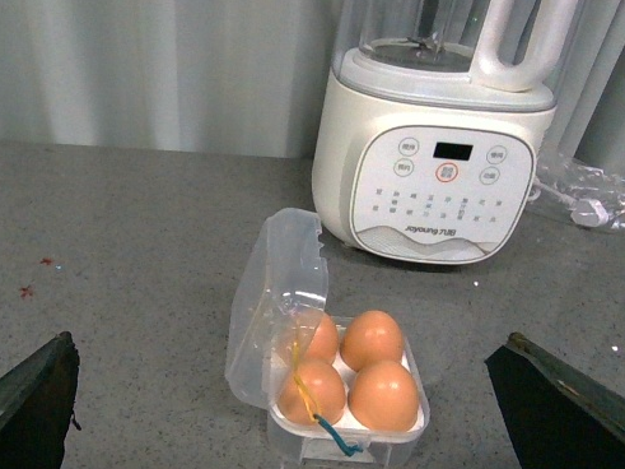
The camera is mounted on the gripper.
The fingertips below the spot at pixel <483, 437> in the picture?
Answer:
no
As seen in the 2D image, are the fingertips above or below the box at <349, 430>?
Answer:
above
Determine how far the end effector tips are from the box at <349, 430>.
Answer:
0.225 m
